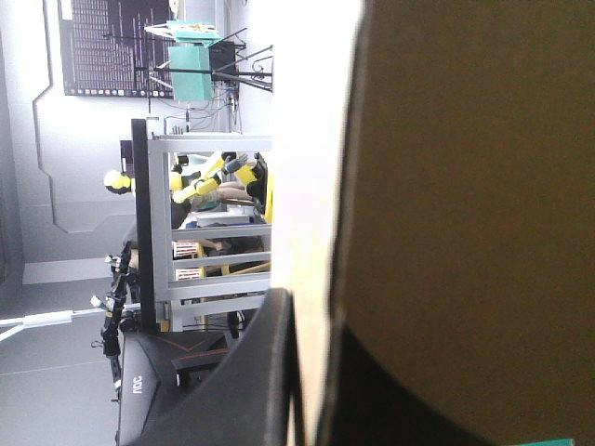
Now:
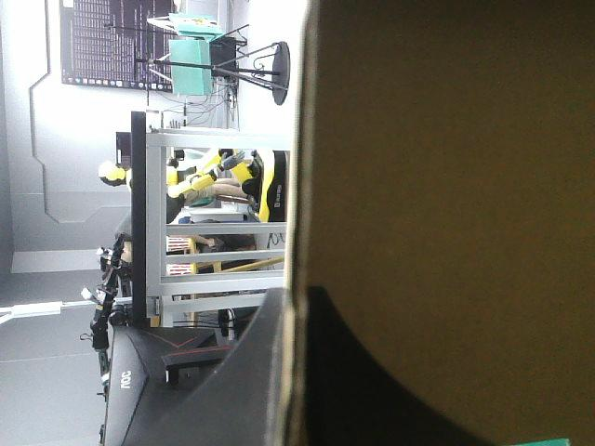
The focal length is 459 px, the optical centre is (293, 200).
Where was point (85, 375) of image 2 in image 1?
[97, 383]
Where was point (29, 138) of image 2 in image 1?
[35, 151]
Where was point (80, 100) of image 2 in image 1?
[83, 111]
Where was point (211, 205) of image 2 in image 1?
[217, 209]
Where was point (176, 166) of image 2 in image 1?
[180, 172]
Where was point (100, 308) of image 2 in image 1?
[110, 315]
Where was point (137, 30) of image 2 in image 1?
[136, 39]
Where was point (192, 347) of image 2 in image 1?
[202, 351]
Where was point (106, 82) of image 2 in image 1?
[108, 92]
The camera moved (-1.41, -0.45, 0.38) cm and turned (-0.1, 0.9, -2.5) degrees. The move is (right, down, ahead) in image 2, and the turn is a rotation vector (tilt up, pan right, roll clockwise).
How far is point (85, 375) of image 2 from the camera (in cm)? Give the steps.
Same point in image 1: (97, 383)
Lens distortion: small
With the camera's turn undone = (97, 383) rotated by (0.1, -0.9, 2.5) degrees = (81, 374)
Parallax in x = 81 - 85 = -4 px, too small to triangulate
Estimated depth: about 340.4 cm
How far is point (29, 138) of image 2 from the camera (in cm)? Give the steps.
Same point in image 1: (35, 151)
Lens distortion: small
With the camera's turn undone = (35, 151) rotated by (0.1, -0.9, 2.5) degrees = (28, 138)
Parallax in x = 28 - 29 = -1 px, too small to triangulate
Estimated depth: about 462.9 cm
